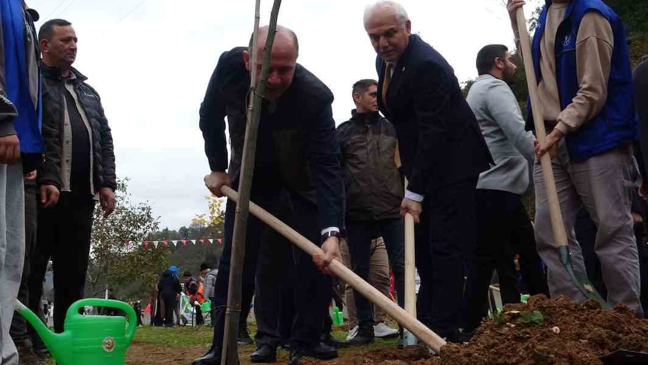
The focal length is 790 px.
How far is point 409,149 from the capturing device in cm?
478

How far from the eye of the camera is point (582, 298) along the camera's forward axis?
13.8 ft

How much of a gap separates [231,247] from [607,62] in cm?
232

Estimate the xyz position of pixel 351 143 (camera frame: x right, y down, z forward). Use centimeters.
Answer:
(24, -34, 684)

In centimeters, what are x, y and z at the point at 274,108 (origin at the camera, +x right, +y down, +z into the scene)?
(-28, -42, 446)

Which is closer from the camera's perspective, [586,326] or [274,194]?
[586,326]

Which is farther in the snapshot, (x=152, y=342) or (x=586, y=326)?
(x=152, y=342)

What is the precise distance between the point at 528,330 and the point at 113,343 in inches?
86.2

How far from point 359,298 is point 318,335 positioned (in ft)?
6.64

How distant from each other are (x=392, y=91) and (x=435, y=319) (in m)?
1.32

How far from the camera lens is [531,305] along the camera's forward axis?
3.09 meters

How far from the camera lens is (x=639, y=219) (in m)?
6.33

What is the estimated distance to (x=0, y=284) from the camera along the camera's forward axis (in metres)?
3.79

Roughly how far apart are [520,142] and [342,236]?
1601 mm

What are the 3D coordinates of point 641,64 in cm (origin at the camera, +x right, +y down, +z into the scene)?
(187, -70, 470)

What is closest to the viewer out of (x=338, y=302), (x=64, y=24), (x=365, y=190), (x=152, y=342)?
(x=64, y=24)

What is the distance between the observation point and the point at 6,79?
11.8 feet

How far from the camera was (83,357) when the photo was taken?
3.98 metres

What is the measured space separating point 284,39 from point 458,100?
45.5 inches

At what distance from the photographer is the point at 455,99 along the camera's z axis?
4.61 metres

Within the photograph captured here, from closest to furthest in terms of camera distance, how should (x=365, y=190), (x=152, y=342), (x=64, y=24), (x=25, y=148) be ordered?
(x=25, y=148)
(x=64, y=24)
(x=365, y=190)
(x=152, y=342)

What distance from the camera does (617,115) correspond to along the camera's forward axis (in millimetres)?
4113

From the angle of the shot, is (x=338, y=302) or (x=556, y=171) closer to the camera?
(x=556, y=171)
